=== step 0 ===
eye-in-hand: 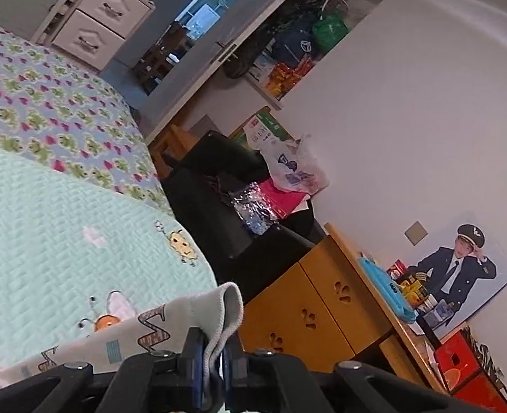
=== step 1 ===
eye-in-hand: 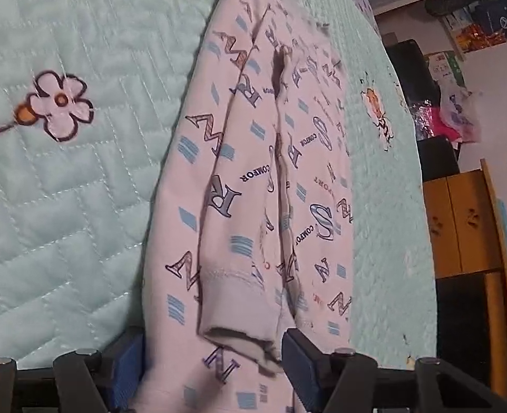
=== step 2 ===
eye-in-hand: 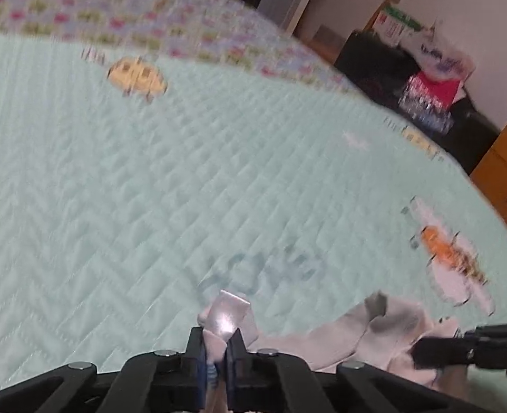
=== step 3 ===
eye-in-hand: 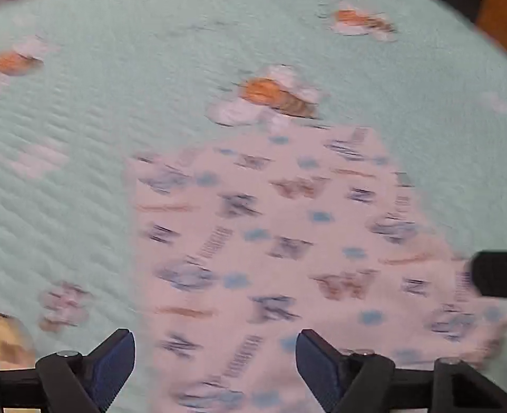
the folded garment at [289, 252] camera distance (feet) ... 0.8
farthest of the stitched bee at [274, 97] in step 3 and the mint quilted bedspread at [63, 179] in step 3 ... stitched bee
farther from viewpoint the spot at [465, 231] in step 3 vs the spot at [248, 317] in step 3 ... spot at [465, 231] in step 3
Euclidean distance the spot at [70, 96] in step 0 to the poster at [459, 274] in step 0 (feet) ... 5.4
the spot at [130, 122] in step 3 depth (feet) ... 1.2
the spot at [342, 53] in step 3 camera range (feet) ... 1.7
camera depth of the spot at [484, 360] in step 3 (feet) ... 0.7
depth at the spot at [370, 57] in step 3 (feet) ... 1.7
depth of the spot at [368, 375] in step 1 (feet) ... 0.3
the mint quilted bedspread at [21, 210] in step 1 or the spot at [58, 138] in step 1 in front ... mint quilted bedspread at [21, 210] in step 1
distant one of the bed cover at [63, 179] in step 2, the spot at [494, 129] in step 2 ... spot at [494, 129] in step 2
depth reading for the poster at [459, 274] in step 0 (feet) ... 5.1
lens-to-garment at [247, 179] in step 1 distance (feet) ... 0.7
